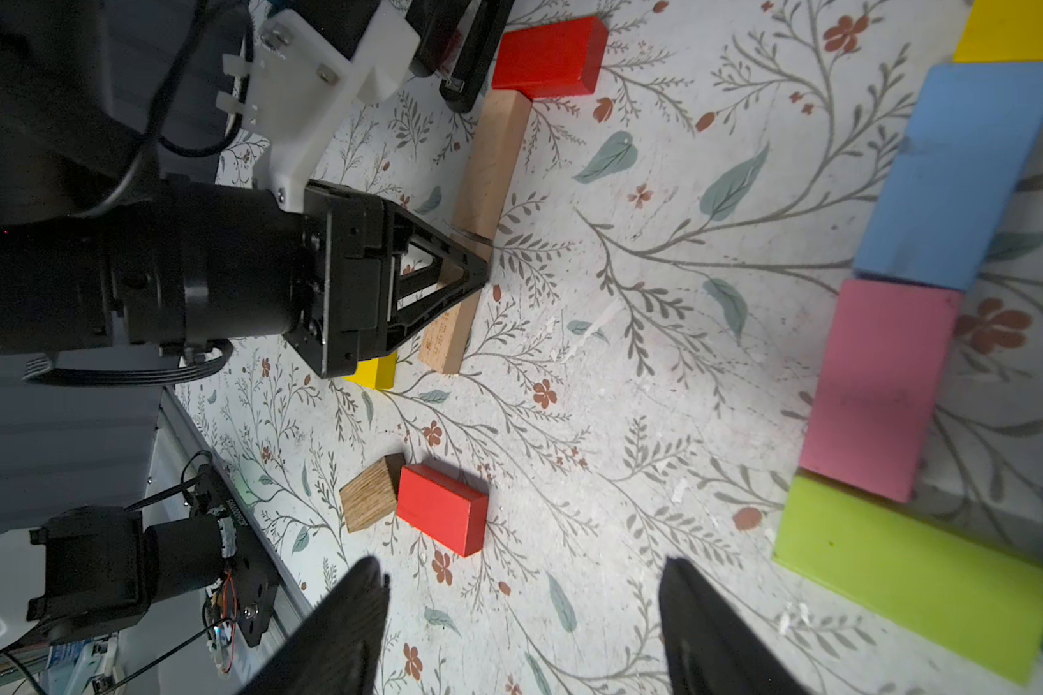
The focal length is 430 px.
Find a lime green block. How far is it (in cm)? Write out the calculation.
Position in the image: (976, 597)
Edge pixels: (894, 621), (933, 524)
Apparent size = √((933 - 894)² + (621 - 524)²) = 105 px
Physical size ≈ 3.0 cm
Distance = focal length × physical size / apparent size = 430 × 3.0 / 105 = 12.3 cm
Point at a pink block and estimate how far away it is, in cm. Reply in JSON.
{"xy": [891, 331], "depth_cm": 13.2}
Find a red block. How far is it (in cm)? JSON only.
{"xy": [551, 58], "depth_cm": 21.8}
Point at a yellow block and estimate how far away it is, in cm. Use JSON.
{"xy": [372, 377], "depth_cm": 28.9}
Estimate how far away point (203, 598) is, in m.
0.442
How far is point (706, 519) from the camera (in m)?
0.174
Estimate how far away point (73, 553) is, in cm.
32.7
